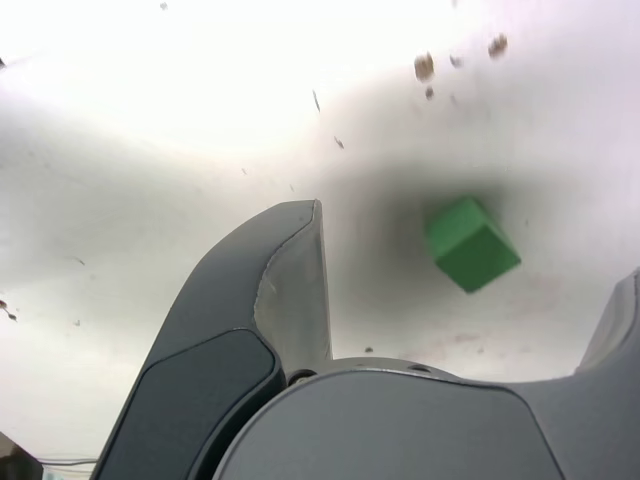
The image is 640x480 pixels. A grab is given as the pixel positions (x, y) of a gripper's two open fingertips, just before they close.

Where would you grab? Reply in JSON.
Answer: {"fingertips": [[431, 272], [504, 192]]}

